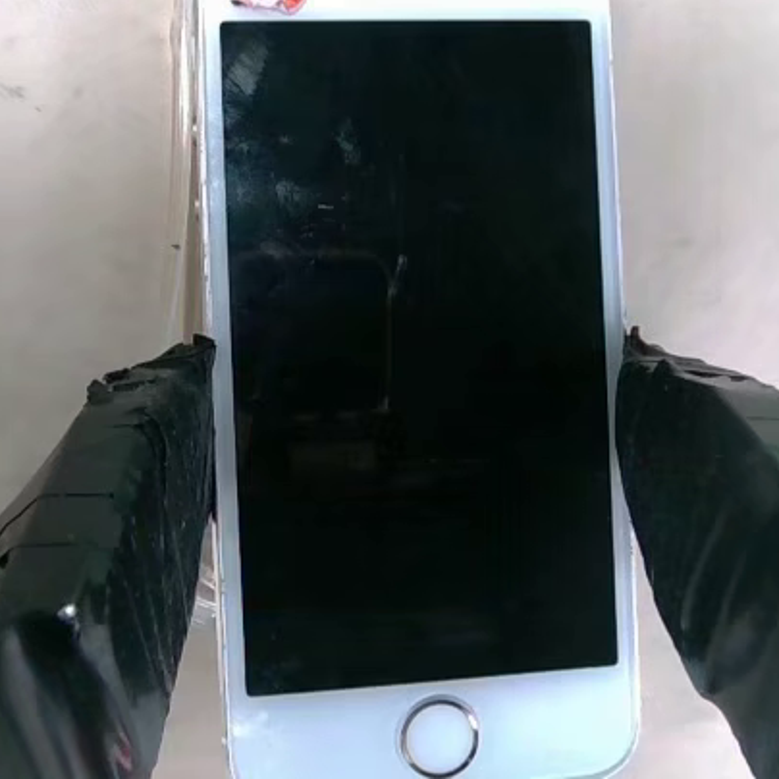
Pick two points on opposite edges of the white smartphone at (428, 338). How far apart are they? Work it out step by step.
True span ≈ 5.2 cm
Endpoints: (220, 347), (622, 331)
Apparent span = sqrt((622 - 220)^2 + (347 - 331)^2) = 402 px
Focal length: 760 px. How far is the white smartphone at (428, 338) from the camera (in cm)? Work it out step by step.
Depth = focal length * true span / apparent span = 760 * 5.2 / 402 = 9.8 cm
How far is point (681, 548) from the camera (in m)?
0.079
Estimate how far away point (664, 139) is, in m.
0.115
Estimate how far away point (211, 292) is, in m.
0.095
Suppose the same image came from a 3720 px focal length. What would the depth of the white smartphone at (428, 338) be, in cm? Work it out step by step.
Depth = focal length * true span / apparent span = 3720 * 5.2 / 402 = 48.1 cm
